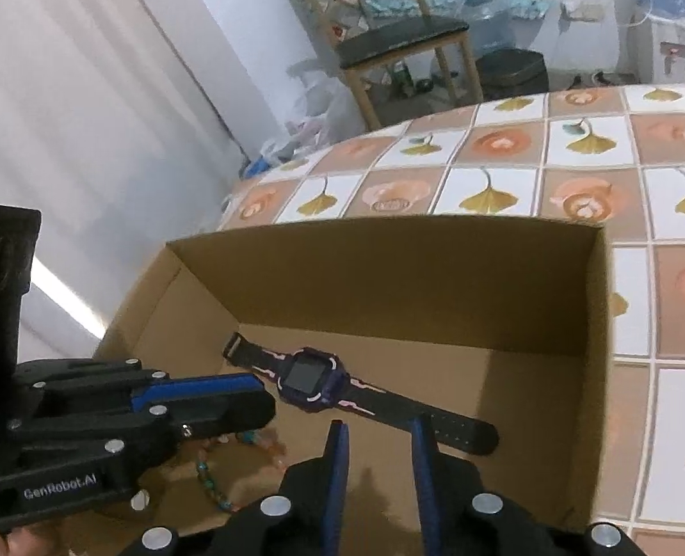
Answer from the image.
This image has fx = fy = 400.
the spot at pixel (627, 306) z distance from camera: 208 millimetres
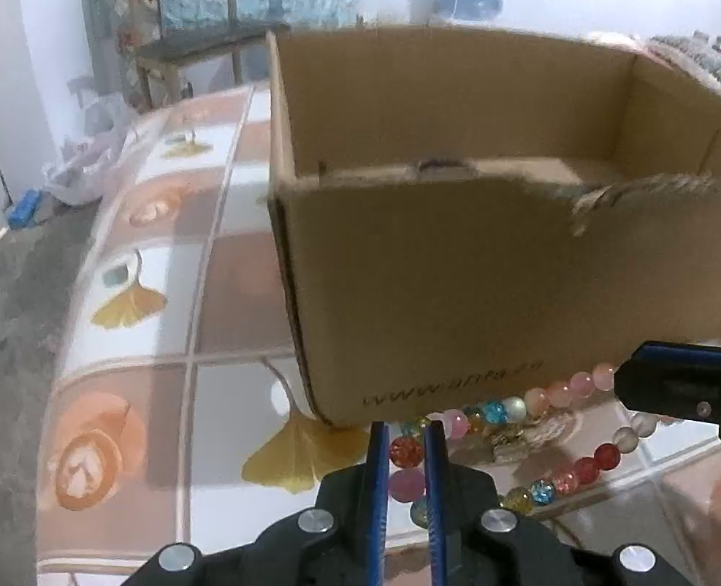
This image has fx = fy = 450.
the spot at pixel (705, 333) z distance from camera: 195 millimetres
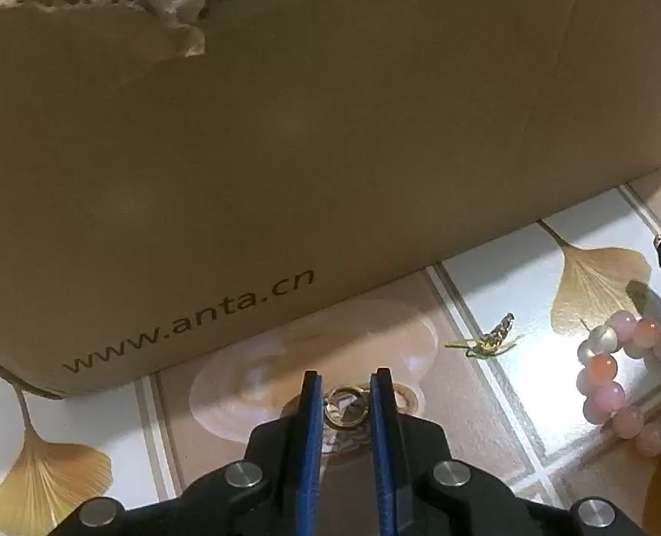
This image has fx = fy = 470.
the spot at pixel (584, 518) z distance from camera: 62 millimetres
